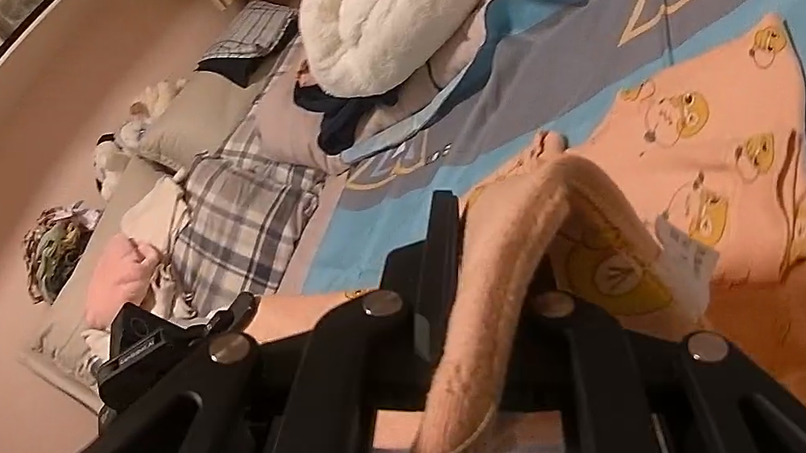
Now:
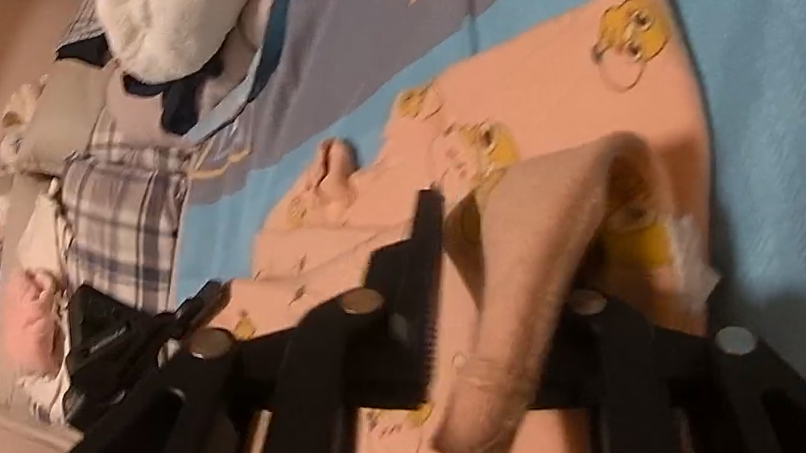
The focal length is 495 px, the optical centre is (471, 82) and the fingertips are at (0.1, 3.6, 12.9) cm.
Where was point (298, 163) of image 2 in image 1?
[501, 156]
